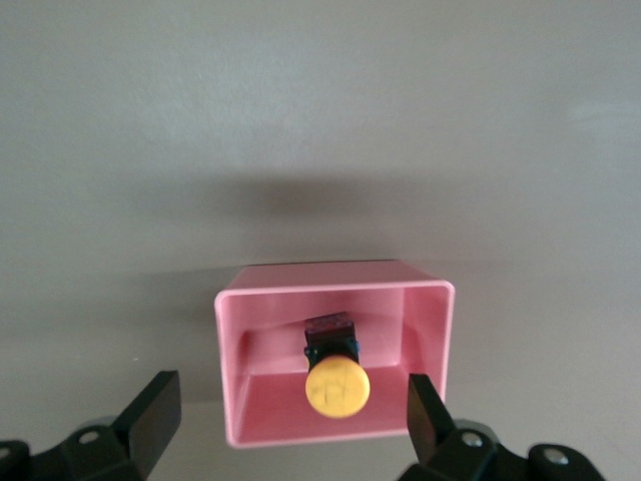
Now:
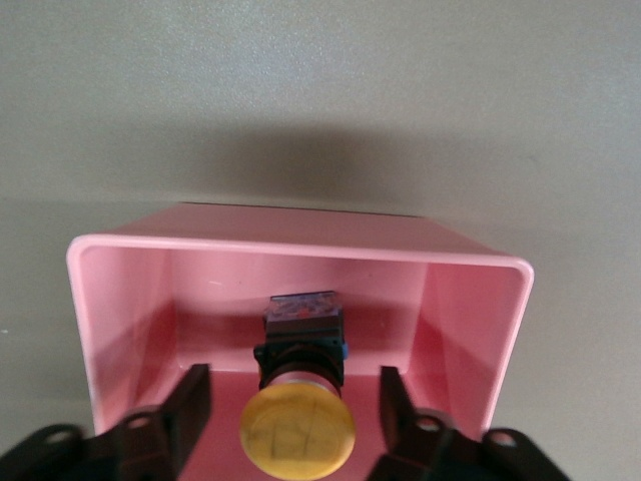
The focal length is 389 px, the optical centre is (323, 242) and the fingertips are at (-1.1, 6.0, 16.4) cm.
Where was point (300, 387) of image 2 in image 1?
[337, 361]
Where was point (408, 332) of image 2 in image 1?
[396, 335]
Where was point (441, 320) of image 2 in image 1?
[414, 323]
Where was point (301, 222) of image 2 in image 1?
[326, 272]
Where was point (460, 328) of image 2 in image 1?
[424, 326]
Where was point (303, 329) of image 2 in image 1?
[332, 335]
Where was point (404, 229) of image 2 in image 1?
[384, 270]
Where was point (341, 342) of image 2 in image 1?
[355, 341]
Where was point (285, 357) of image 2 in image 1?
[324, 351]
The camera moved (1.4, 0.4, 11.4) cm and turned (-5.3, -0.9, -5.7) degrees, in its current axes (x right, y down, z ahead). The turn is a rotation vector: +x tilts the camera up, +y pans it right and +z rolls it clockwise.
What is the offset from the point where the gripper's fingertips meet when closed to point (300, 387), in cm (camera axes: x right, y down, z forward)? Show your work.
In image 1: (337, 361)
Lens distortion: small
Without the rotation = (337, 361) rotated by (5.3, 0.9, 5.7) degrees = (333, 324)
Parallax in y = 324 - 387 = -63 px
Pixels from centre = 324 - 242 = 82 px
Depth = (focal length × move down - pixels from centre × move ahead) / parallax = (389 × 0.4 - 82 × 11.4) / (-63) = (155.6 - 934.8) / (-63) = -779.2 / (-63) = 12.4 cm
Right of the camera = (x - centre x) × depth / focal length = (300 - 323) × 12.4 / 389 = -0.7 cm
Down from the camera = (y - centre y) × depth / focal length = (387 - 242) × 12.4 / 389 = 4.6 cm
Offset = (right, down, depth) - fingertips = (-0.7, 4.6, 12.4) - (-1.1, 6.0, 16.4) = (0.4, -1.4, -4.0) cm
Between the fingers? maybe
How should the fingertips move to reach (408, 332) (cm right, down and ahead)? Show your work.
In image 1: (396, 335)
Lens distortion: small
Without the rotation = (396, 335) rotated by (5.3, 0.9, 5.7) degrees = (393, 305)
Parallax in y = 305 - 332 = -27 px
Pixels from centre = 305 - 242 = 63 px
Depth = (focal length × move down - pixels from centre × move ahead) / parallax = (389 × 0.4 - 63 × 11.4) / (-27) = (155.6 - 718.2) / (-27) = -562.6 / (-27) = 20.8 cm
Right of the camera = (x - centre x) × depth / focal length = (408 - 323) × 20.8 / 389 = 4.5 cm
Down from the camera = (y - centre y) × depth / focal length = (332 - 242) × 20.8 / 389 = 4.8 cm
Offset = (right, down, depth) - fingertips = (4.5, 4.8, 20.8) - (-1.1, 6.0, 16.4) = (5.6, -1.2, 4.4) cm
Between the fingers? no
